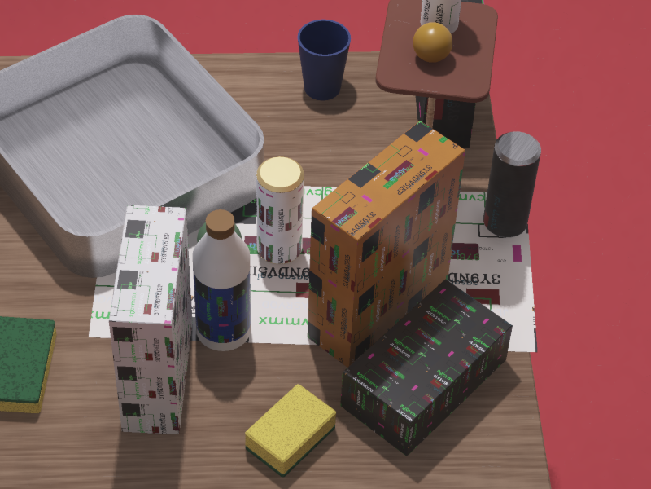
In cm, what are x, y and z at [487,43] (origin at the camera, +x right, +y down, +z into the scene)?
(17.7, -22.0, 181.2)

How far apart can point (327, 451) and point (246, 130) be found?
433mm

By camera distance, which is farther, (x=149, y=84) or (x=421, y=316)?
(x=149, y=84)

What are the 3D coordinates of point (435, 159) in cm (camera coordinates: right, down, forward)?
(11.6, -8.9, 173.4)

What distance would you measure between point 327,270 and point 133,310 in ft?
0.734

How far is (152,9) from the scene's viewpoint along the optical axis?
3.489 metres

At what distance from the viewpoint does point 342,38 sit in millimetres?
2066

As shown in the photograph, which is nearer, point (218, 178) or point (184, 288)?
point (184, 288)

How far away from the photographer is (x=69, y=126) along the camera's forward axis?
2.050 meters

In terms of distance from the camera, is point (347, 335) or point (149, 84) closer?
point (347, 335)

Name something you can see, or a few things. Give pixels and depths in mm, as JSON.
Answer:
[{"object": "cup", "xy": [323, 57], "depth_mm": 2025}]

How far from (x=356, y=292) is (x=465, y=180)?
34.1 cm

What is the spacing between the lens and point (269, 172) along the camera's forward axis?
72.22 inches

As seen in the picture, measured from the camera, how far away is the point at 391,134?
2.061 metres

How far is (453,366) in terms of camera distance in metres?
1.757

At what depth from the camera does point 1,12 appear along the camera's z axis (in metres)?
3.469

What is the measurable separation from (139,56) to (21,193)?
11.67 inches

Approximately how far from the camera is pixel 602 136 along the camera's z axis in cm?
328.9
